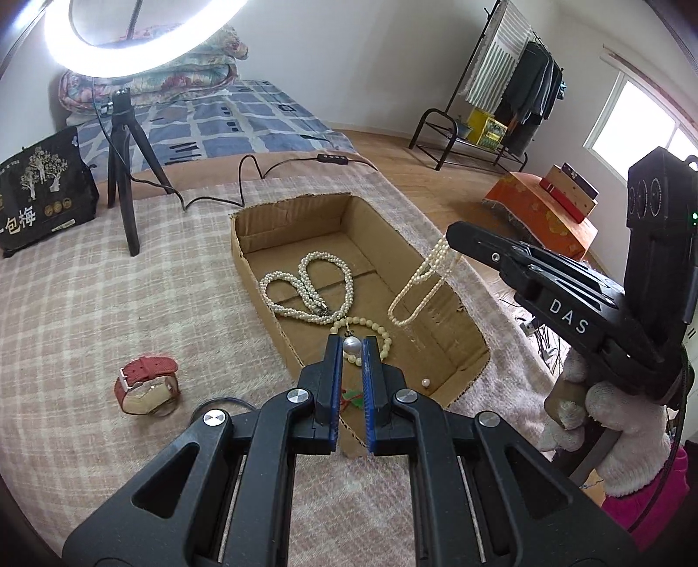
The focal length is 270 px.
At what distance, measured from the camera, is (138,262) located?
0.25 m

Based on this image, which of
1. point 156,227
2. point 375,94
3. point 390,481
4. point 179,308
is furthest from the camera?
point 375,94

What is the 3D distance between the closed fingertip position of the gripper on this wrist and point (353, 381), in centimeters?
12.3

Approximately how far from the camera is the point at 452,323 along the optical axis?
0.28m

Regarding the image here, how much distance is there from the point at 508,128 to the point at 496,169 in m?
0.65

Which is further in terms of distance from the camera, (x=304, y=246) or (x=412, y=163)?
(x=412, y=163)

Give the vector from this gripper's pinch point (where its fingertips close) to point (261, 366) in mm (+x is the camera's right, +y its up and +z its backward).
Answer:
(-80, -48, -96)

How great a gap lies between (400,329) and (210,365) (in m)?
0.20

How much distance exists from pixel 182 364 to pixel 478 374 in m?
0.27

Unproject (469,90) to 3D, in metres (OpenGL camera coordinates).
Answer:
(0.821, 1.262, -1.389)

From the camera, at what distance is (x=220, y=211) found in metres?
0.34

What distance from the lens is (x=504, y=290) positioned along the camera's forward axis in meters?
1.01

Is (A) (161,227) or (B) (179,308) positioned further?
(A) (161,227)

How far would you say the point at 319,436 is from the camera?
0.07m

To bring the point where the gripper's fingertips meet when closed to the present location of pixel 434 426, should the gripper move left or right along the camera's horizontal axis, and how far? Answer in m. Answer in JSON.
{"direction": "right", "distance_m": 0.024}

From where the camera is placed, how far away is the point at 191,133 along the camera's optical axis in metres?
0.53

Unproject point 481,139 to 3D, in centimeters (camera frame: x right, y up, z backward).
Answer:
(106.0, 108.7, -177.5)

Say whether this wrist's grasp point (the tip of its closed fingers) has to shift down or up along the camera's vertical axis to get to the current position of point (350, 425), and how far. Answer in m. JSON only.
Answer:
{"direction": "down", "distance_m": 0.095}

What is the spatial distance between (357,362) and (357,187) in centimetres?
34.5

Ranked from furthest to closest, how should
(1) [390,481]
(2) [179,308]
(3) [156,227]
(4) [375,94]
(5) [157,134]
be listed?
1. (4) [375,94]
2. (5) [157,134]
3. (3) [156,227]
4. (2) [179,308]
5. (1) [390,481]

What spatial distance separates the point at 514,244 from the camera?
5.34 inches

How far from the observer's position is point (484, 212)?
4.863 feet

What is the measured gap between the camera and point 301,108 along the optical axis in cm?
85.9

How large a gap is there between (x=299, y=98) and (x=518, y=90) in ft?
5.49

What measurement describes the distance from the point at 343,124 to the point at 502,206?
3.937 feet

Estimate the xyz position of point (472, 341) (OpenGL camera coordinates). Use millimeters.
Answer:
(129, -69, -255)

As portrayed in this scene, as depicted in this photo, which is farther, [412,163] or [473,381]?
[412,163]
